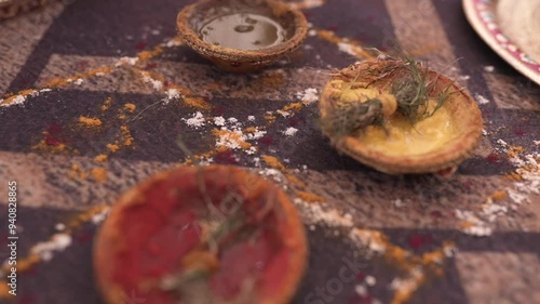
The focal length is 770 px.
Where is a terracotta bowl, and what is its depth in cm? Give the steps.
Position in the image: (404, 158)
Edge pixels: (322, 100), (477, 141)
Size in the image = √((477 - 322)² + (141 - 100)²) = 160 px
Real size ≈ 7.8 cm
Depth = focal length × real size / size in the image = 770 × 7.8 / 160 = 37.5 cm
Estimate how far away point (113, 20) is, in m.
0.497
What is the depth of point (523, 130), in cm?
43.1
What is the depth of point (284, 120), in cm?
42.6
